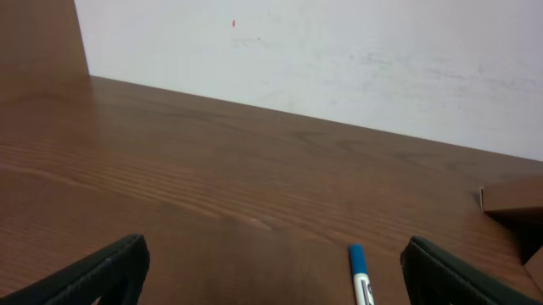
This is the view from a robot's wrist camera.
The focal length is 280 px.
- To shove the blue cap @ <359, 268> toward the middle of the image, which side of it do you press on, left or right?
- Right.
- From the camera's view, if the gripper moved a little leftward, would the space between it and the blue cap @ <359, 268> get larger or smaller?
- Larger.
